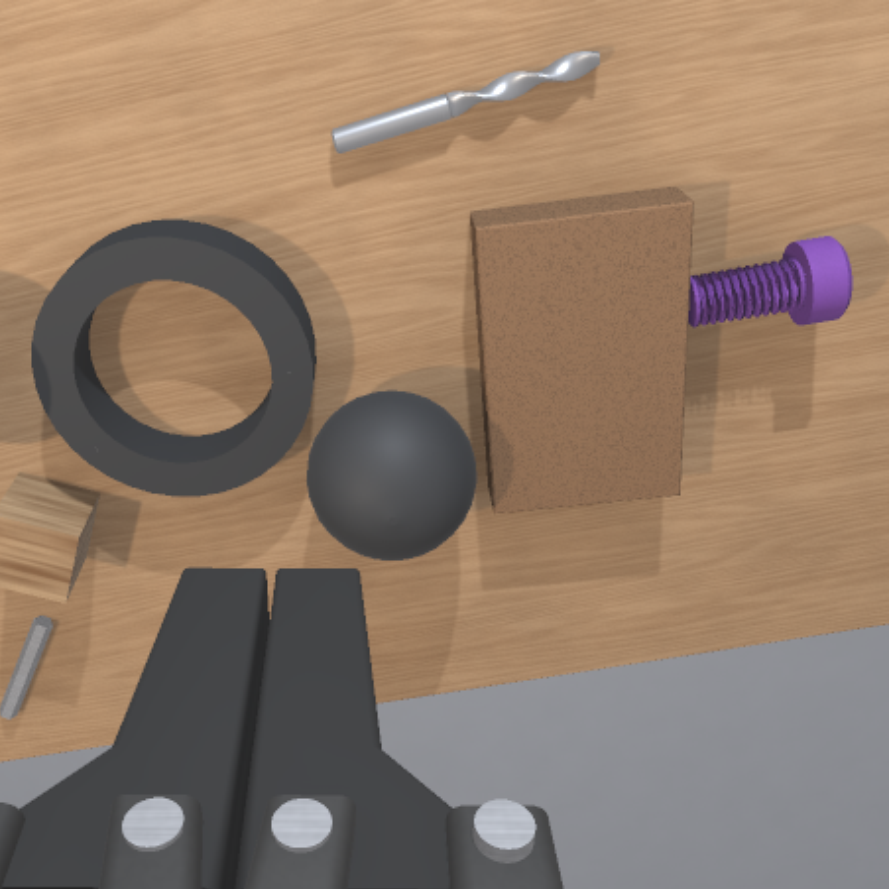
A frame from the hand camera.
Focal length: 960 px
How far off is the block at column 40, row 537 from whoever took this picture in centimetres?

39.3

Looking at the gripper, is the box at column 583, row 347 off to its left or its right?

right

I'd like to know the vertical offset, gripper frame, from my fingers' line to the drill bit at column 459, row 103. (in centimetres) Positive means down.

-1.2

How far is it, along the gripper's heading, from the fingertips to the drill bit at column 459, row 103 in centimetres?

27.0

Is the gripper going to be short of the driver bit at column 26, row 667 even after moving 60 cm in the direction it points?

No.

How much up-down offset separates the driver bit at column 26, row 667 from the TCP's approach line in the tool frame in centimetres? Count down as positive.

24.4

